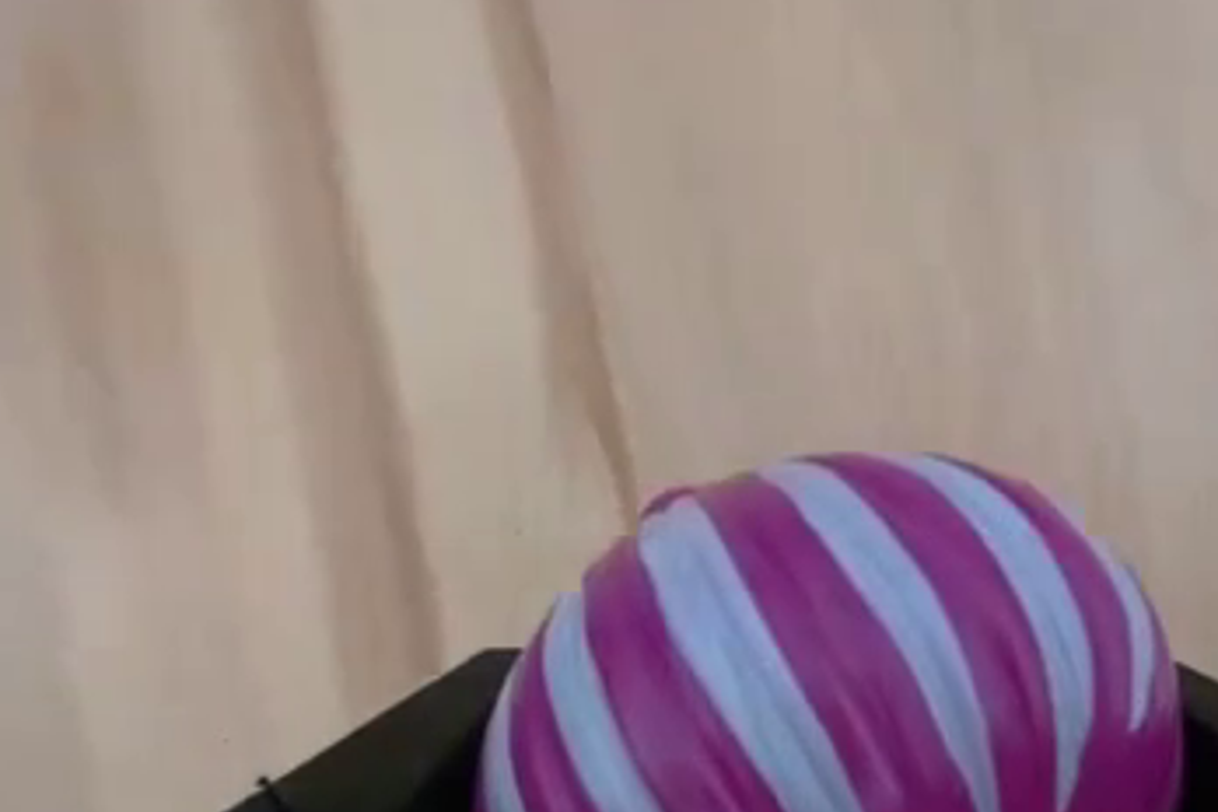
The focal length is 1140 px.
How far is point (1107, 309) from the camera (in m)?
0.200
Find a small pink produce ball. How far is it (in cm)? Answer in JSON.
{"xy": [838, 736], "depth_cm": 6.6}
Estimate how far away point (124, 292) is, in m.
0.249
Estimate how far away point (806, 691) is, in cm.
6.7
